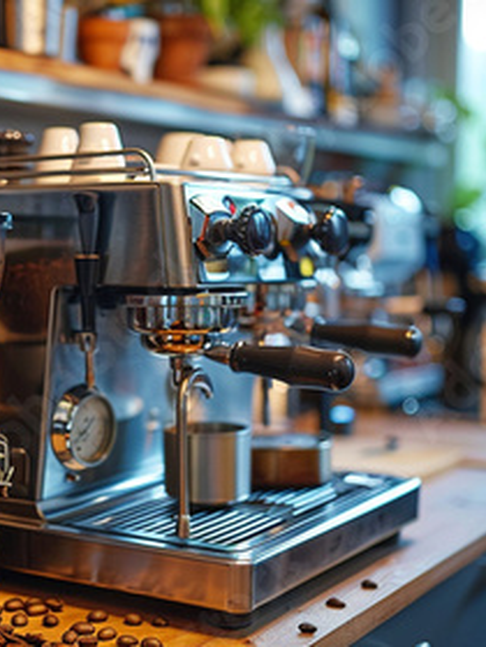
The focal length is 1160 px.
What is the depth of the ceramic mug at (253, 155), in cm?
141.9
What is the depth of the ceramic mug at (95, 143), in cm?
132.0
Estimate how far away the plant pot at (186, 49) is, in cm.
190.2
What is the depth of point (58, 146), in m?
1.348
